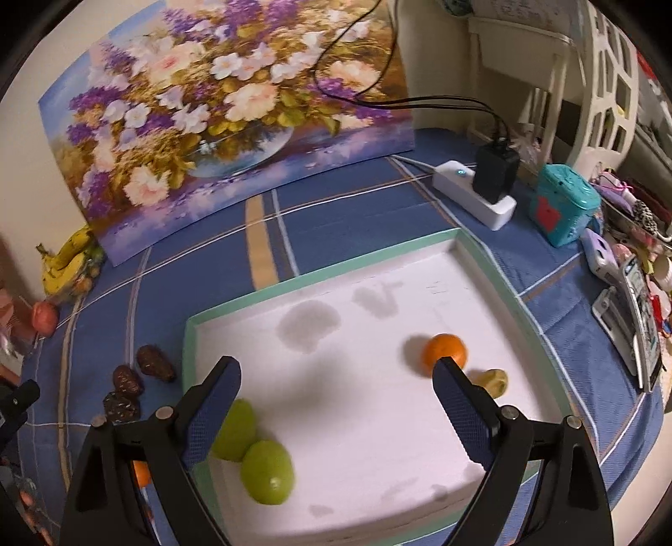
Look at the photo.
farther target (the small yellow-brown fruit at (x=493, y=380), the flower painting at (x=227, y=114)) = flower painting
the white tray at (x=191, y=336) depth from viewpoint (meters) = 0.22
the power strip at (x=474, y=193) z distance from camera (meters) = 0.27
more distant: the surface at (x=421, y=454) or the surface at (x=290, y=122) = surface at (x=290, y=122)
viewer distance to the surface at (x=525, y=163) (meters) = 0.34
